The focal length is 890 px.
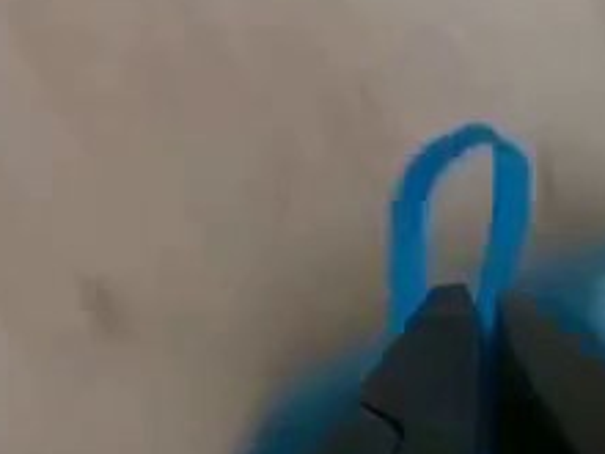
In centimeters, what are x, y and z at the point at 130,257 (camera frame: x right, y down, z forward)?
(-4.7, 0.8, 25.7)

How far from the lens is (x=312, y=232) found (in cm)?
25.3

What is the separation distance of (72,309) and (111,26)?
0.080 m

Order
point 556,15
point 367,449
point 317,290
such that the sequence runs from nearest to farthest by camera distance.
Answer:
point 367,449 → point 556,15 → point 317,290

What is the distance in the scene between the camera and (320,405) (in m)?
0.259

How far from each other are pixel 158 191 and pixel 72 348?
2.05 inches

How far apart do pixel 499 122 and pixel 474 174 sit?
1.6 centimetres

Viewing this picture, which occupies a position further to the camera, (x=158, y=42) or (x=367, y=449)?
(x=158, y=42)

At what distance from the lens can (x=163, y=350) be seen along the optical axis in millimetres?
264

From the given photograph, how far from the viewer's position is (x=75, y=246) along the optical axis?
0.841 ft

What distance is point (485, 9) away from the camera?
9.28 inches

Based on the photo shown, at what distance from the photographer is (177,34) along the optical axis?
0.240 metres

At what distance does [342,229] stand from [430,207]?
0.026m

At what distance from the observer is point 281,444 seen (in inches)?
10.27

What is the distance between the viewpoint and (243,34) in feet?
0.787

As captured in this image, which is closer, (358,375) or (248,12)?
(248,12)

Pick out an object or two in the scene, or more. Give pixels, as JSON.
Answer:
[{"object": "blue rubber band", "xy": [460, 210]}]

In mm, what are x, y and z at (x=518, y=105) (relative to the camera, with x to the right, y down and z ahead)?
(60, -34, 242)
